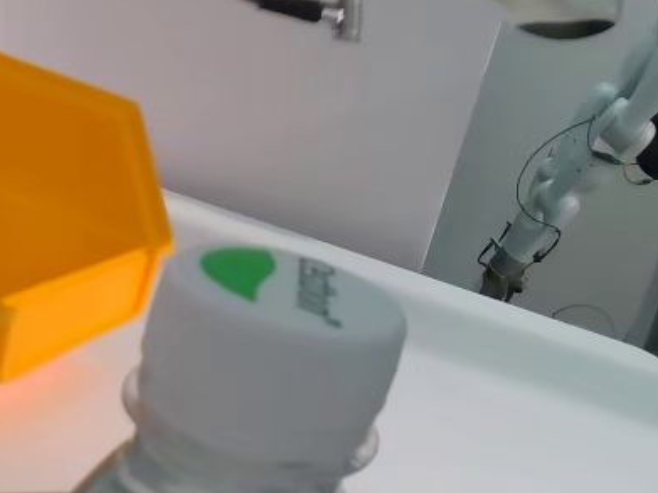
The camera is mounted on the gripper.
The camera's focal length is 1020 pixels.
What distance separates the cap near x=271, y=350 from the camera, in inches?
4.7 in
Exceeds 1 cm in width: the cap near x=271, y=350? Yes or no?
Yes
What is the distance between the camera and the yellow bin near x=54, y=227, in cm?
48.7 cm
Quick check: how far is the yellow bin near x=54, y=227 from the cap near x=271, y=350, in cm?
40.7 cm
